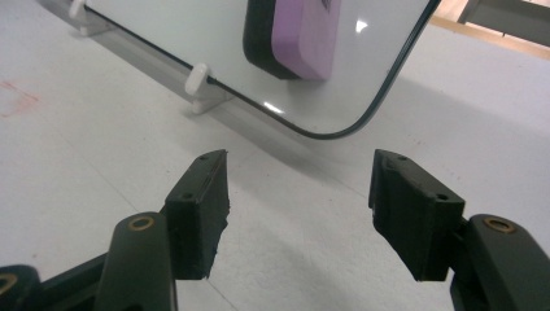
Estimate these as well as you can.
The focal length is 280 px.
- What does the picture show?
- A black two-fingered gripper is open in front of a glossy white board with a rounded corner, which has a purple and black block on it.
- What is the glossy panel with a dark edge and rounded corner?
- A whiteboard
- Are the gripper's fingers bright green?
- No, the gripper's fingers are black.
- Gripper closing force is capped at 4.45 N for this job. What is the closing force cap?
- 4.45 N
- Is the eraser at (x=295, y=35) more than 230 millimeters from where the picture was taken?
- No
